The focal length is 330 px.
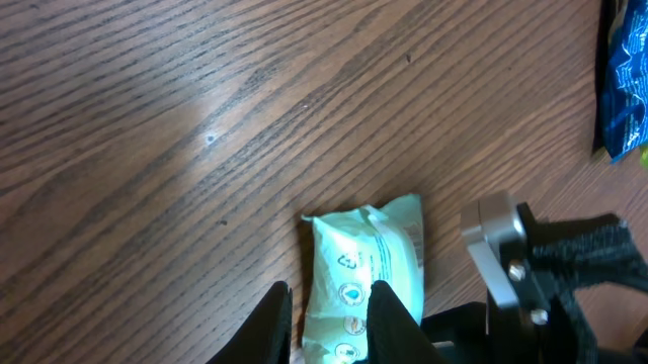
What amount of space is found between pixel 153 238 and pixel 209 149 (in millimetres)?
50

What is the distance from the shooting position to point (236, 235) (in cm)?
17.2

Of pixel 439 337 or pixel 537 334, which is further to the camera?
pixel 439 337

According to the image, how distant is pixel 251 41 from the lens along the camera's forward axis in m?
0.16

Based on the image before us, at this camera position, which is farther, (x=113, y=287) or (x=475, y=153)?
(x=475, y=153)

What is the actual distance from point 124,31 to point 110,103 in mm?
31

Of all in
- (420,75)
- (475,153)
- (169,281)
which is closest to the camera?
(169,281)

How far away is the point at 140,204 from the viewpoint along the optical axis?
0.15 m

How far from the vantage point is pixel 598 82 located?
290 millimetres

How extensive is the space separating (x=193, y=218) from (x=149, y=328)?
5.9 cm

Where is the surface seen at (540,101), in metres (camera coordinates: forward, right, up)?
(0.260, 0.171, 0.065)

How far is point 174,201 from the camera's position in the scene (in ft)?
0.52

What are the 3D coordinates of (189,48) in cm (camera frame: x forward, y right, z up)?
(14.9, -6.2, 6.2)

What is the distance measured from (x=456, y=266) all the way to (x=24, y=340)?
0.829ft

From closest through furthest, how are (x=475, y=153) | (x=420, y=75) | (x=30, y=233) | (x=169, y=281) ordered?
(x=30, y=233) → (x=169, y=281) → (x=420, y=75) → (x=475, y=153)

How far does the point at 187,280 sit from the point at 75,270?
48 millimetres

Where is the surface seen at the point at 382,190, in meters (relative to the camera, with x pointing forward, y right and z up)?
(0.208, 0.036, -0.005)

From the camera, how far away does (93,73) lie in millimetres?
136

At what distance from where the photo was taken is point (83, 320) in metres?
0.15

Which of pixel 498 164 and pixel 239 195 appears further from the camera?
pixel 498 164

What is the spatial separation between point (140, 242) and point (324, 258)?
8.9 cm

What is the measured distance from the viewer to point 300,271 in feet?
0.63

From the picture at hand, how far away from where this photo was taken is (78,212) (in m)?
0.14
